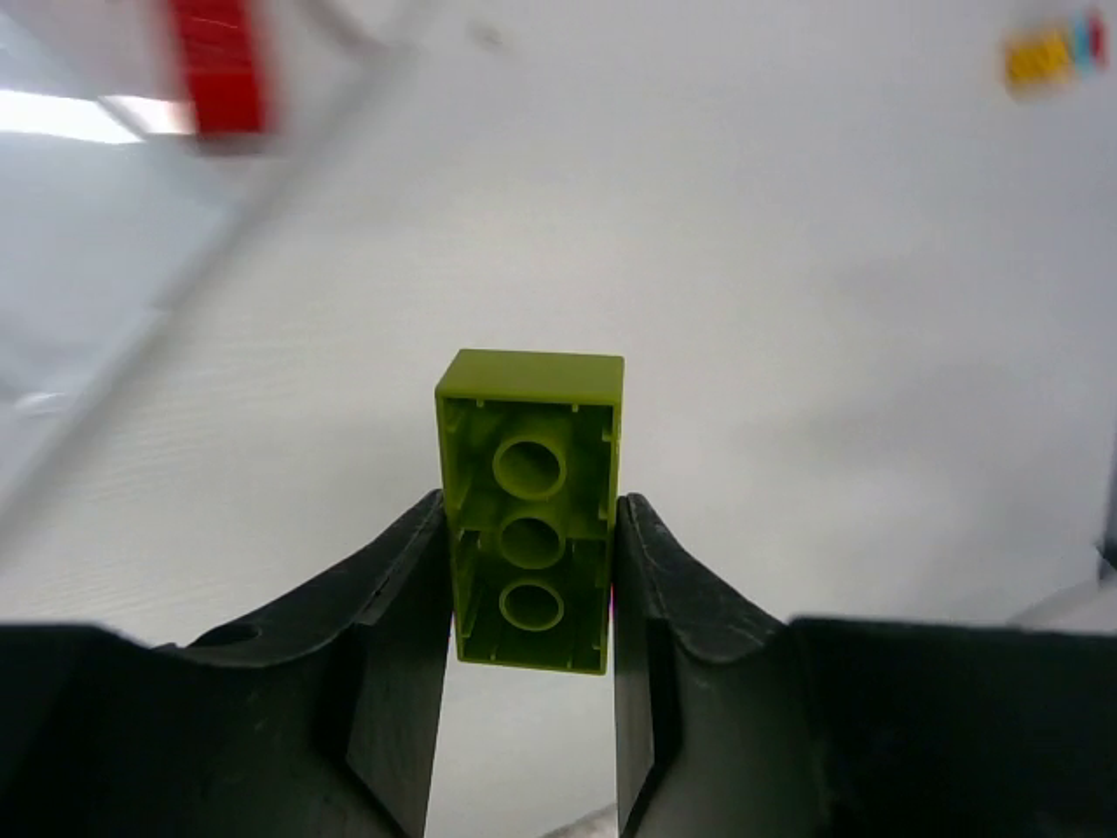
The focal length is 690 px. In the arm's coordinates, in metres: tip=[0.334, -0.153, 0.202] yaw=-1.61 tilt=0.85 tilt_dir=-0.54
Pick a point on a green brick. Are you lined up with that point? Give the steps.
Green brick: pixel (529, 419)
Where the gripper would land, going straight down: (526, 507)
Gap right in the picture: about -0.011 m
Gap up in the picture: about 0.024 m
Picture right, in the arm's axes = (cos(yaw), sin(yaw)) = (cos(-1.61), sin(-1.61)) = (-0.039, -0.999)
Picture up, in the arm's axes = (-sin(yaw), cos(yaw)) = (0.999, -0.039)
Move = gap right * picture right + gap up * picture up = -0.011 * (-0.039, -0.999) + 0.024 * (0.999, -0.039) = (0.024, 0.010) m
New position = tip + move = (0.334, -0.153) + (0.024, 0.010) = (0.358, -0.143) m
Length of the move = sqrt(0.024^2 + 0.010^2) = 0.026 m
Lined up (within 0.02 m)? 0.026 >= 0.02, so no
